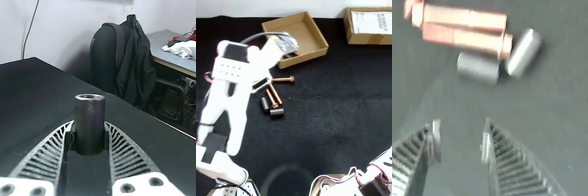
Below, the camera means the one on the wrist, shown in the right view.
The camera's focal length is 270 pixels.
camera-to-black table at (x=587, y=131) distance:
0.245 meters
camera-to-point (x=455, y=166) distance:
0.270 meters
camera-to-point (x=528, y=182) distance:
0.094 meters
